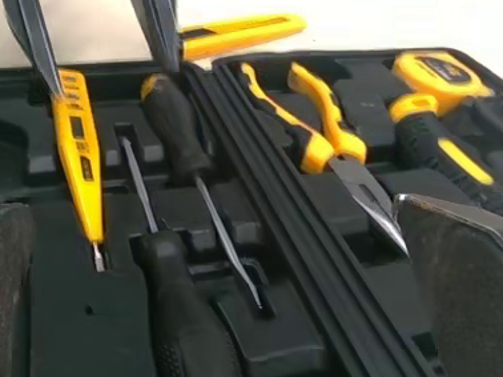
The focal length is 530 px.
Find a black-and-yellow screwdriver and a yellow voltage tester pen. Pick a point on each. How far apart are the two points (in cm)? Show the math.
Black-and-yellow screwdriver: at (196, 353), depth ~ 16.4 cm
Yellow voltage tester pen: at (77, 140), depth ~ 24.6 cm
Difference across the image ~ 8.7 cm
Depth difference = 24.6 - 16.4 = 8.2 cm
Distance = sqrt(difference across the image**2 + depth difference**2) = sqrt(8.7**2 + 8.2**2) = 12.0 cm
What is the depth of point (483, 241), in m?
0.07
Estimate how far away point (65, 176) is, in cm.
24.4
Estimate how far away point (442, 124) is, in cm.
29.3
